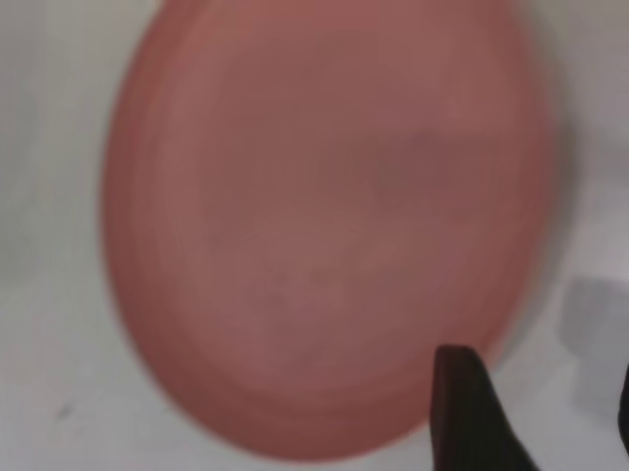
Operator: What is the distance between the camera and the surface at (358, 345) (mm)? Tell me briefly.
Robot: The range from the camera to the surface at (358, 345) is 225 mm.
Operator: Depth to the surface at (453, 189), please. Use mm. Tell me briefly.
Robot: Looking through the camera, the surface at (453, 189) is about 204 mm away.
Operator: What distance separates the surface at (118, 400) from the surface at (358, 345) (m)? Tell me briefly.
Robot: The distance separating the surface at (118, 400) and the surface at (358, 345) is roughly 0.146 m.
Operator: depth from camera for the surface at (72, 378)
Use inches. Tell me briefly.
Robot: Measured from the camera, the surface at (72, 378) is 12.8 in away.
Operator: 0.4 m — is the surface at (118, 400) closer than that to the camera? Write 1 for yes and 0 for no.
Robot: 1
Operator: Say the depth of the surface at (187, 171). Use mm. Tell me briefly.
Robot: Seen from the camera, the surface at (187, 171) lies at a depth of 276 mm.
